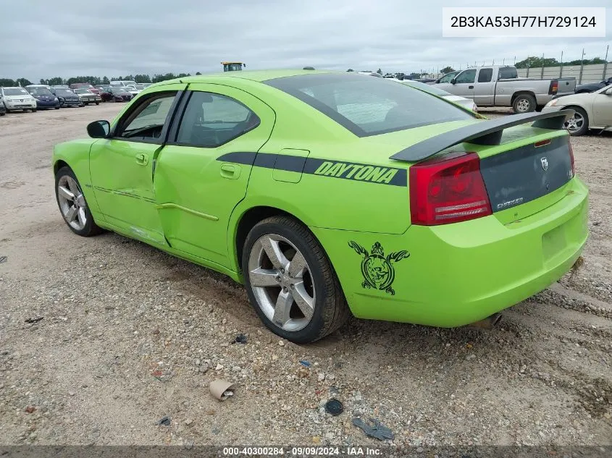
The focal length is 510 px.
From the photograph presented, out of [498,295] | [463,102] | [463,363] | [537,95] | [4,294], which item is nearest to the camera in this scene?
[498,295]

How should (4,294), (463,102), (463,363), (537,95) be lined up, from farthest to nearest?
1. (537,95)
2. (463,102)
3. (4,294)
4. (463,363)

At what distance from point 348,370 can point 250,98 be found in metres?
1.73

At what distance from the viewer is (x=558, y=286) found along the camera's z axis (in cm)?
355

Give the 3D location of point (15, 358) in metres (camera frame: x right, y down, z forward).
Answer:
(-1.73, 0.77, 3.01)

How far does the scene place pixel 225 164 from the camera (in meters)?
3.08

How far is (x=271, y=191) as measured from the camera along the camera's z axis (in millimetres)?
2758

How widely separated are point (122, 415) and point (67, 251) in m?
2.81

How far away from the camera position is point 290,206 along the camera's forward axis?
268cm

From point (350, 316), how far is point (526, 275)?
1.13 metres

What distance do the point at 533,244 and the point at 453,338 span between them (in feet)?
2.82

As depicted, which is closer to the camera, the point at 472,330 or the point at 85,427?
the point at 85,427

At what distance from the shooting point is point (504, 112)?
18.8m

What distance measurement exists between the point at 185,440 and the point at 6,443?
83 cm

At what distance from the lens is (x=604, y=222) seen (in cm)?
495

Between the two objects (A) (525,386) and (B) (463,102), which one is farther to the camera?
(B) (463,102)

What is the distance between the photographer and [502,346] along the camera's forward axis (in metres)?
2.90

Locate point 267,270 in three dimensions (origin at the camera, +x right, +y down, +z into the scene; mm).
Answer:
(-233, 255, 3072)

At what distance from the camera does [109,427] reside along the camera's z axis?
242cm

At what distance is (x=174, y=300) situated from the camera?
145 inches

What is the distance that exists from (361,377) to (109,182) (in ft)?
9.16

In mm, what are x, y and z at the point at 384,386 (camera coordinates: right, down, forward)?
(407, 818, 2631)
